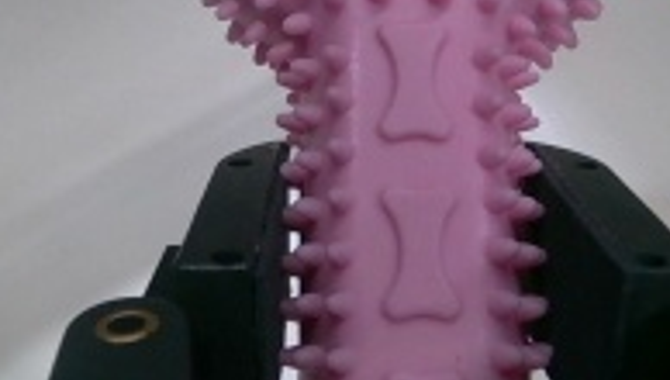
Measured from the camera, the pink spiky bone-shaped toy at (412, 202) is 8.6 cm away.
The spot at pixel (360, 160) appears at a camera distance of 8.8 cm.
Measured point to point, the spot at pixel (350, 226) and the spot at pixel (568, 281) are 2.5 cm apart.
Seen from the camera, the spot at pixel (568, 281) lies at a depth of 8.5 cm.
